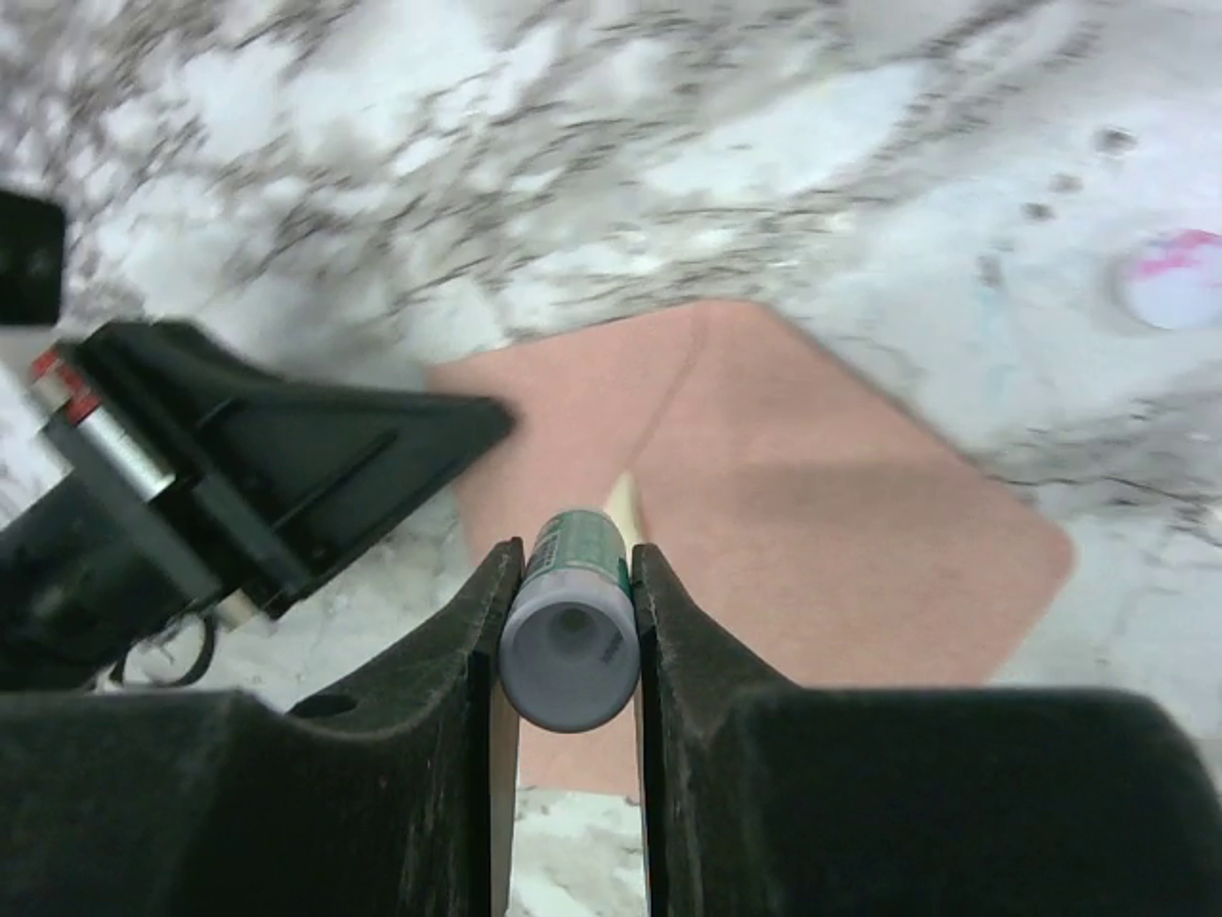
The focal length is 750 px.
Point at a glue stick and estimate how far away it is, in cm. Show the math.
Position in the image: (569, 650)
Endpoints: (506, 621), (634, 621)
Size in pixels = 634 − 506 = 128 px
Real size ≈ 1.9 cm
Depth = focal length × real size ÷ size in pixels = 750 × 1.9 ÷ 128 = 11.1 cm
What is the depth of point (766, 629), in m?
0.230
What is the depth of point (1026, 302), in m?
0.179
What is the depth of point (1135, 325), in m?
0.170
